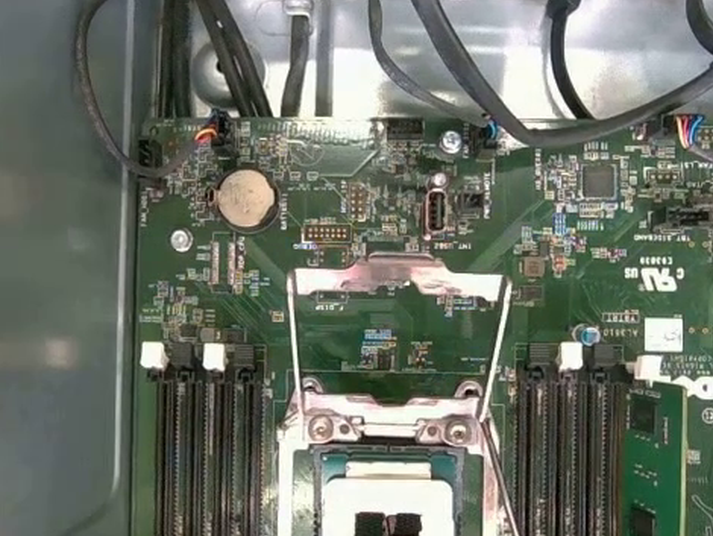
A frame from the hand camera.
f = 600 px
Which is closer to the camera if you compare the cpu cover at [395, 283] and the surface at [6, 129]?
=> the surface at [6, 129]
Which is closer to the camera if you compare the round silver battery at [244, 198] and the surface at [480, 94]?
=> the surface at [480, 94]
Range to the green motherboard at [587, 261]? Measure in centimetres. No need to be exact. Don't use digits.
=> twenty-one centimetres
